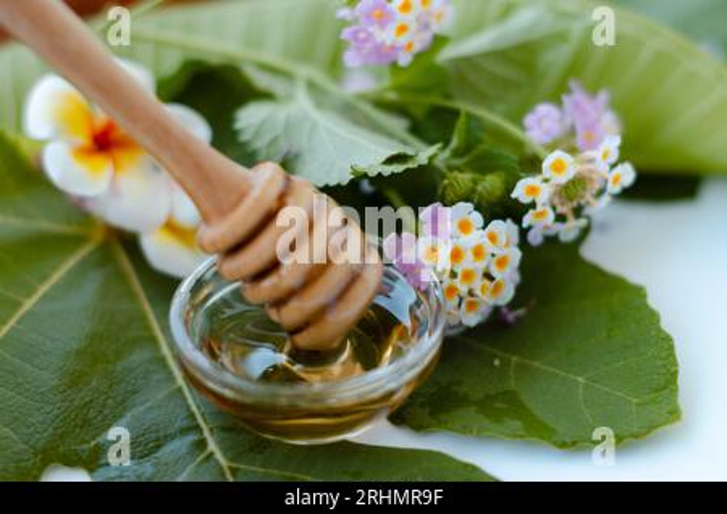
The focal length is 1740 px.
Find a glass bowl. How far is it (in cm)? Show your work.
Pixel: (306, 398)
Edges: (176, 356), (428, 372)
Size in the image = sqrt((428 - 176)^2 + (372 - 356)^2) = 253 px
True size ≈ 6.8 cm
Distance = focal length * true size / size in the image = 1740 * 6.8 / 253 = 46.8 cm
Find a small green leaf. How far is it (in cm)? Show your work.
Pixel: (556, 364)
Edges: (398, 412), (666, 335)
Size in the image = sqrt((666 - 398)^2 + (412 - 335)^2) = 279 px
True size ≈ 8.1 cm
Distance = focal length * true size / size in the image = 1740 * 8.1 / 279 = 50.5 cm
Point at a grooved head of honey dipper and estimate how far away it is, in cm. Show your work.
Pixel: (314, 265)
Edges: (244, 198), (354, 324)
Size in the image = sqrt((354 - 244)^2 + (324 - 198)^2) = 167 px
True size ≈ 4.5 cm
Distance = focal length * true size / size in the image = 1740 * 4.5 / 167 = 46.9 cm
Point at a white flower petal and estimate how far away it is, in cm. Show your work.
Pixel: (136, 199)
Edges: (99, 215), (168, 183)
Size in the image = sqrt((168 - 99)^2 + (215 - 183)^2) = 76 px
True size ≈ 2.4 cm
Distance = focal length * true size / size in the image = 1740 * 2.4 / 76 = 54.9 cm
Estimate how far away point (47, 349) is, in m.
0.515
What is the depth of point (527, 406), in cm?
49.3
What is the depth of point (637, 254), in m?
0.568
